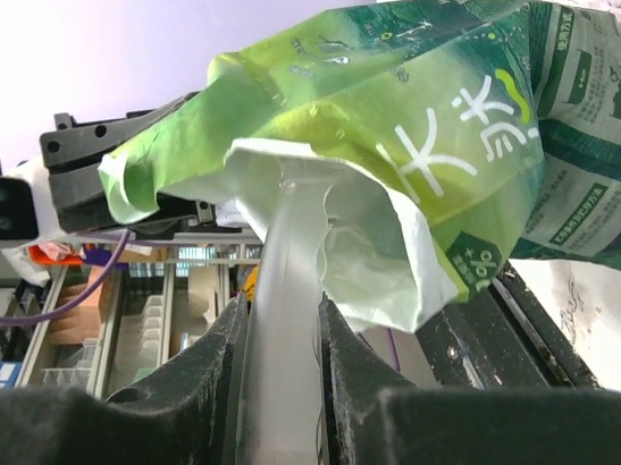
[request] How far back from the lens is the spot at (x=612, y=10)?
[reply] Approximately 26.2 centimetres.
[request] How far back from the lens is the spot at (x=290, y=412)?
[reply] Approximately 10.8 centimetres.
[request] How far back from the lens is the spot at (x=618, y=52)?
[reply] Approximately 19.8 centimetres.
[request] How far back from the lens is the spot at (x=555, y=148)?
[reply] Approximately 20.3 centimetres.
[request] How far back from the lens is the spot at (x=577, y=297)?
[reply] Approximately 28.1 centimetres.
